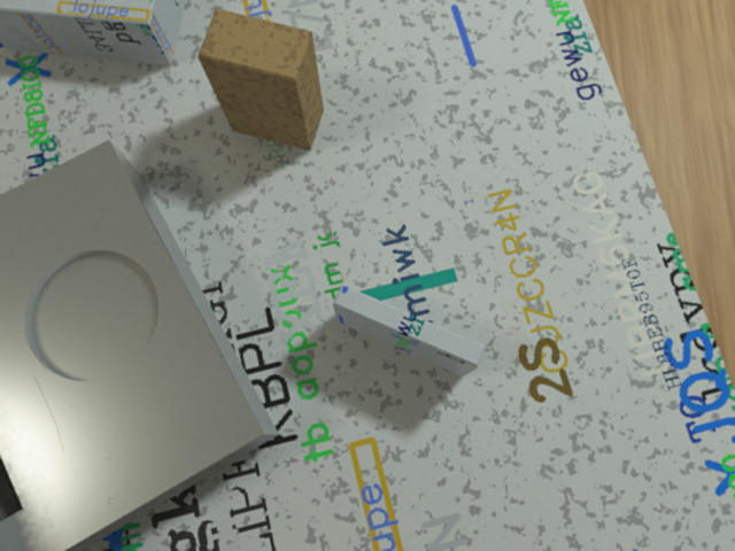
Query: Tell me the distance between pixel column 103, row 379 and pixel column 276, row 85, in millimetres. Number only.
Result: 132
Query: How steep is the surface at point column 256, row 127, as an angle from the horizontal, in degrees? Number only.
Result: 90
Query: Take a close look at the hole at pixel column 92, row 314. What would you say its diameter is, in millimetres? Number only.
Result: 52
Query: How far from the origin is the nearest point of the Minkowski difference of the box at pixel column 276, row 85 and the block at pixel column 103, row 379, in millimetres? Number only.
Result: 48
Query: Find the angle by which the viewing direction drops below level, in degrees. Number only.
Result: 76
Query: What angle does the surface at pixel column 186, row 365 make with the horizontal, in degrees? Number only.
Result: 0
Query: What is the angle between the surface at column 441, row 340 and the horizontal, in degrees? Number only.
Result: 0
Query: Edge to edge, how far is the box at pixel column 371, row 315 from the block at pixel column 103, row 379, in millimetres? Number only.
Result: 46
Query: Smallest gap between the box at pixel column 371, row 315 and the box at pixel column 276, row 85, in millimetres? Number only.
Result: 77
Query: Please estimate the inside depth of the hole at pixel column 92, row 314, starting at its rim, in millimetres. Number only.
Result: 4
